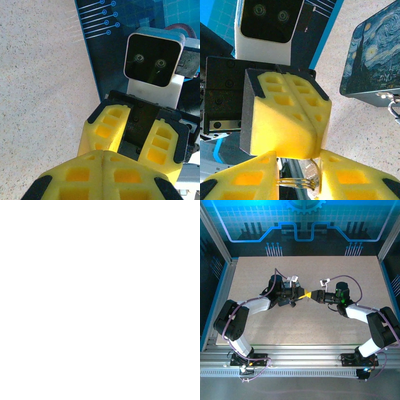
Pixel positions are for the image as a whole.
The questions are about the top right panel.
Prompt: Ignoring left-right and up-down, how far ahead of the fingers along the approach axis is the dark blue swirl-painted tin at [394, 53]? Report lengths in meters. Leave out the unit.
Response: 0.138

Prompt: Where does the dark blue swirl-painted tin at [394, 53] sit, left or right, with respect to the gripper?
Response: right

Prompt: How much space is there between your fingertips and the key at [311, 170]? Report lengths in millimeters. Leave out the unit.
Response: 8

